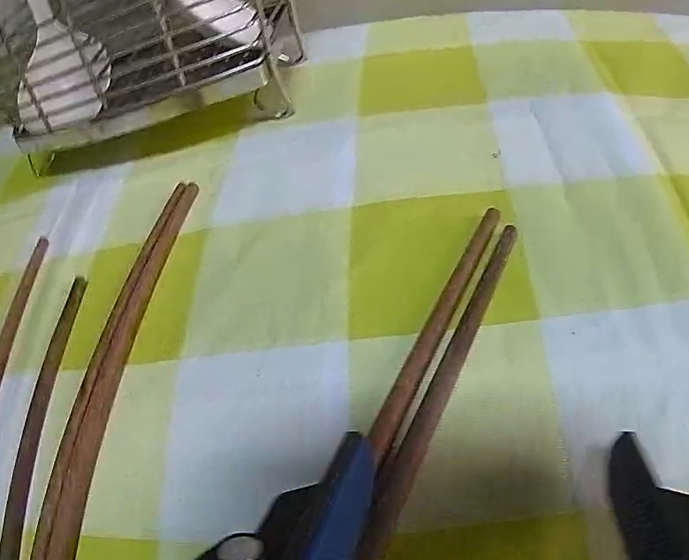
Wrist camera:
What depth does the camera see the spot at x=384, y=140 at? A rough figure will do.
9 in
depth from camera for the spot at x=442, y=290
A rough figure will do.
7 in
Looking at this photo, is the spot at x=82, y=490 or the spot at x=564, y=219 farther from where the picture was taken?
the spot at x=564, y=219
